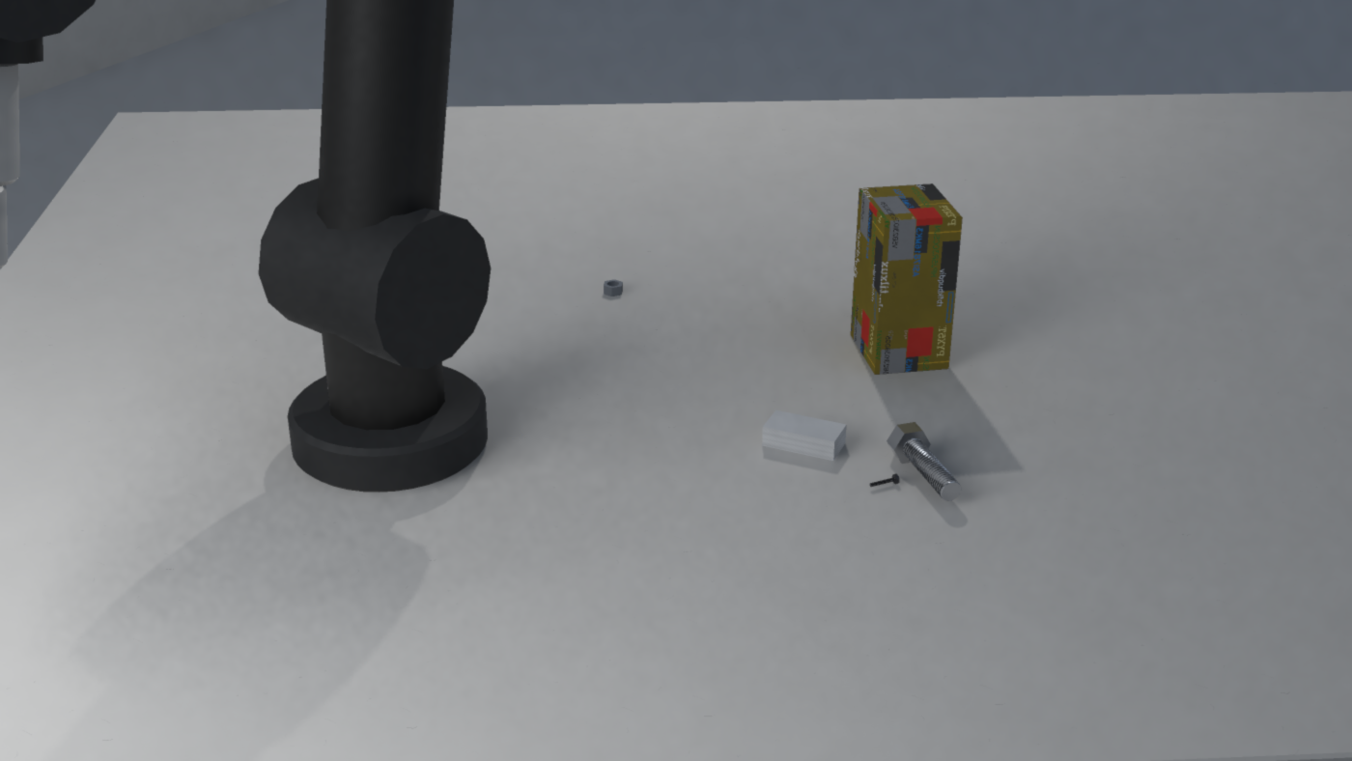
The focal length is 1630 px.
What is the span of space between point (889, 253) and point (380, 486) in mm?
421

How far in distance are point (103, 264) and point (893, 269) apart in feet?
2.38

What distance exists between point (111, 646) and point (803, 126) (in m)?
1.07

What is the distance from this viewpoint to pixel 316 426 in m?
1.14

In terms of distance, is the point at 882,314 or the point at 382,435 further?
the point at 882,314

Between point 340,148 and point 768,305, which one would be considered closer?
point 340,148

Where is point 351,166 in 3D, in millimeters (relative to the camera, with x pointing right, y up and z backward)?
(-212, 140, -1061)

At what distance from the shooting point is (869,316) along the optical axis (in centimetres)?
128.9

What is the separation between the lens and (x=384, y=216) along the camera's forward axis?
1.07 meters

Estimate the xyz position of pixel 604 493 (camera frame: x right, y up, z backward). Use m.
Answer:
(-0.050, -0.078, -1.130)

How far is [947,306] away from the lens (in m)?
1.27

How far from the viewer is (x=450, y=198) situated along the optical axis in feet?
5.33

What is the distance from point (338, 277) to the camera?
3.511 feet

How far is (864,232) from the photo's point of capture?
1.28 metres

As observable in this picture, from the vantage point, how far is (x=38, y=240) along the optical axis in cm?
152.5

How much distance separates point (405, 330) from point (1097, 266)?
695 millimetres

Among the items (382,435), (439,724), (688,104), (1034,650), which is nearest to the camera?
(439,724)

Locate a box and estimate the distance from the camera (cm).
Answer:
[905, 278], 125.3 cm
